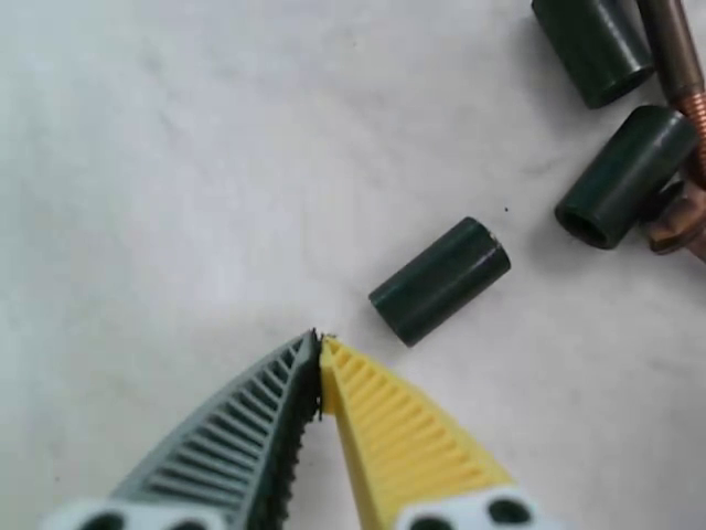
Input: I need to know if point (9, 330) is closer than 300 millimeters to the camera.
(a) Yes
(b) No
Output: (a)
Input: Range to point (275, 384)?
(a) 169 millimeters
(b) 112 millimeters
(c) 74 millimeters
(d) 256 millimeters
Output: (b)
Input: How much is the distance from point (323, 285) to point (585, 91)?
(a) 213 millimeters
(b) 464 millimeters
(c) 98 millimeters
(d) 1011 millimeters
Output: (c)
Input: What distance separates point (57, 485) from point (75, 402)?
(a) 14 millimeters
(b) 26 millimeters
Output: (b)
Input: Compute the depth of point (75, 402) in camera coordinates.
(a) 79 millimeters
(b) 319 millimeters
(c) 159 millimeters
Output: (c)
Input: camera to point (57, 485) distance pls
(a) 94 millimeters
(b) 156 millimeters
Output: (b)
Input: distance from point (472, 120) to point (9, 330)?
(a) 302 millimeters
(b) 164 millimeters
(c) 49 millimeters
(d) 89 millimeters
Output: (b)
